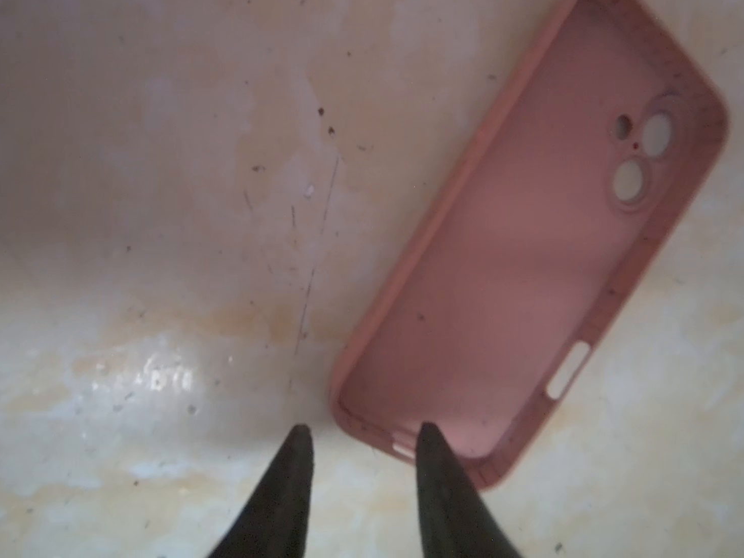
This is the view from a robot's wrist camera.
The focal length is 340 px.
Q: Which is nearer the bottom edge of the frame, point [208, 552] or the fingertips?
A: point [208, 552]
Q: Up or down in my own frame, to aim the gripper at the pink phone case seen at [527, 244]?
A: up
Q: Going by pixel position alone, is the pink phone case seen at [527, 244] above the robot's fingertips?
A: yes
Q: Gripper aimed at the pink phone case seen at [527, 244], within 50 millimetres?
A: no
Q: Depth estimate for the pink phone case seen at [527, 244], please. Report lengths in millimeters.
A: 116
